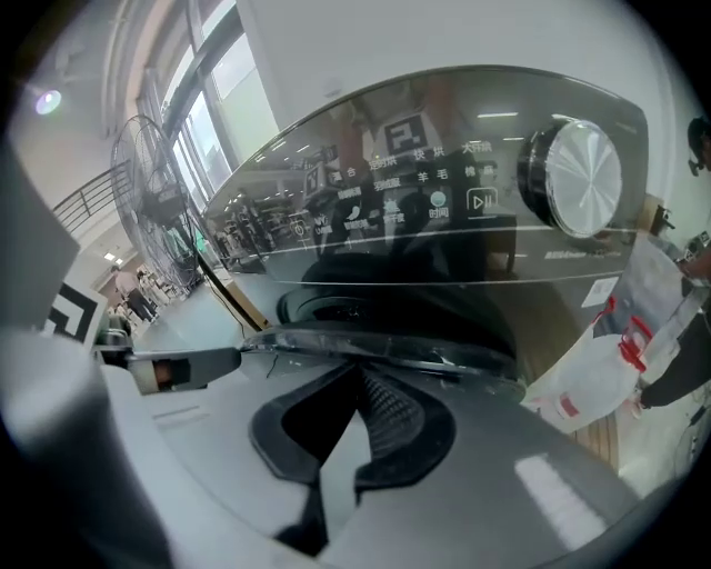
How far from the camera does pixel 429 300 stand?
0.135 metres

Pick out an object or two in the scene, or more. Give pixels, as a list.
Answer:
- control dial [578,179]

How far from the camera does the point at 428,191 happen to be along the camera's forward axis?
8.4 cm

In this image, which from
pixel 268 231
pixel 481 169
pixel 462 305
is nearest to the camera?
pixel 481 169

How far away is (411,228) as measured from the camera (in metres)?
0.102

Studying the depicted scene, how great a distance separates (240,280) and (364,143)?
1.097 feet

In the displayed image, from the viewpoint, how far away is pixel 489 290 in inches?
4.21

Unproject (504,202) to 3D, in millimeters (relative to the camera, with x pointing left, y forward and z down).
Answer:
(-81, 70, -44)

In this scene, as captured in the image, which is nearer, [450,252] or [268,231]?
[450,252]

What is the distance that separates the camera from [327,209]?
0.115 metres

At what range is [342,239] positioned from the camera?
12.8cm

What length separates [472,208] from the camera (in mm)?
80

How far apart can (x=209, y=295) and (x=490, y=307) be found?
310.3 centimetres

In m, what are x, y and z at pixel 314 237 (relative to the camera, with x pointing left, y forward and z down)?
(0.037, 0.136, -0.038)

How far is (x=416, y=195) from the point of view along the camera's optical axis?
8.8 cm

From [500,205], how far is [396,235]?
66mm

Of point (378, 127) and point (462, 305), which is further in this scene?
point (462, 305)

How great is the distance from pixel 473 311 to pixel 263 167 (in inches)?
8.28
